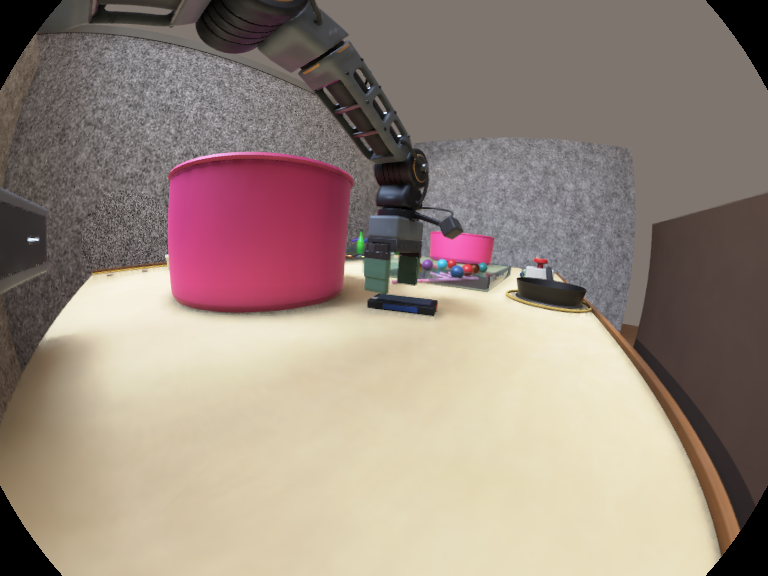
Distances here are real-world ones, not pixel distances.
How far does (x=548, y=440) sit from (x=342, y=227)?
1.404 ft

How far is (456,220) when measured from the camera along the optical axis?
35.2 centimetres

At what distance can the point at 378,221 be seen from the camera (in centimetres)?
38.3

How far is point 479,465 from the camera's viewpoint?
0.11m

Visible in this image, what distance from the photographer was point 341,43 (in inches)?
7.99

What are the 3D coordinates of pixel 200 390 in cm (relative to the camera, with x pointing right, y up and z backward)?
(-13.7, -7.7, -15.0)

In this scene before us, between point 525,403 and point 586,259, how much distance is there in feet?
8.66

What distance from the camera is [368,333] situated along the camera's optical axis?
30.8cm

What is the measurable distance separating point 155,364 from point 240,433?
5.22 inches

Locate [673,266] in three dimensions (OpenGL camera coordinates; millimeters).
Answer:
(2556, 190, -1254)

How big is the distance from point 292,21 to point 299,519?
14.55 inches

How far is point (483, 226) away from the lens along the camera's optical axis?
255.9cm

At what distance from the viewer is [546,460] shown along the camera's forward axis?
10.5 centimetres

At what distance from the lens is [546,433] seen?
12.9cm

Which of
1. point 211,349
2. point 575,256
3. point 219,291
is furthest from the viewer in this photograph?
point 575,256

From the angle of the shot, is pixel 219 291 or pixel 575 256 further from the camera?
pixel 575 256

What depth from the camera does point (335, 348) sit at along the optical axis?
0.26 meters

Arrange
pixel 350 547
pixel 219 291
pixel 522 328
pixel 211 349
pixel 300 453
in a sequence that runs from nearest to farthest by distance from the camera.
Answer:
pixel 350 547 → pixel 300 453 → pixel 211 349 → pixel 219 291 → pixel 522 328

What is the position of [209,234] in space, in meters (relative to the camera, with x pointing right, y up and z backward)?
(-0.243, 0.074, -0.301)

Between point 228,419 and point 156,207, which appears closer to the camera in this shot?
point 228,419

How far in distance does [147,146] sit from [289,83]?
4.029 feet

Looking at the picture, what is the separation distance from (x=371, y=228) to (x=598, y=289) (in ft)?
8.66

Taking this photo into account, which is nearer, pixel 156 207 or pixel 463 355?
pixel 463 355
